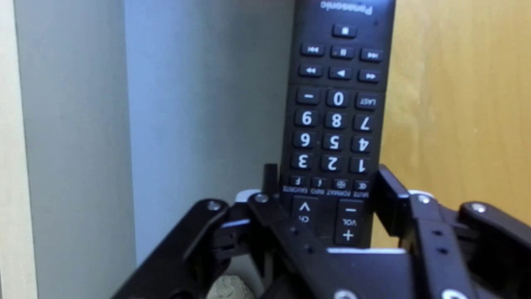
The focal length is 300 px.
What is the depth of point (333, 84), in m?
0.149
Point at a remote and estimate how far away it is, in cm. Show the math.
Location: (342, 28)
Edges: (285, 115), (382, 124)
Apparent size = sqrt((382 - 285)^2 + (124 - 115)^2) = 97 px
Real size: about 4.8 cm
Distance from the camera = focal length * real size / apparent size = 300 * 4.8 / 97 = 14.8 cm
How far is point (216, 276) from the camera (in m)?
0.116
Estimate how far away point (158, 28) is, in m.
0.399
